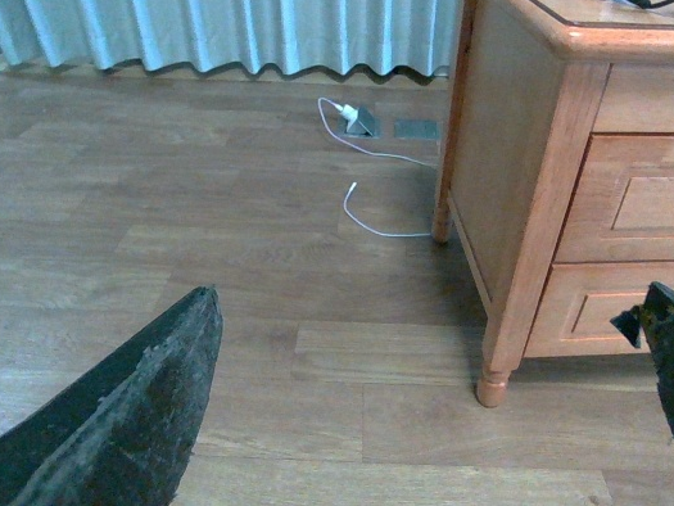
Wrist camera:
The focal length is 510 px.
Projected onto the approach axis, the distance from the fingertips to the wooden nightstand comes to 34 cm.
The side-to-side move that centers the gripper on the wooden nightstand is 20 cm right.
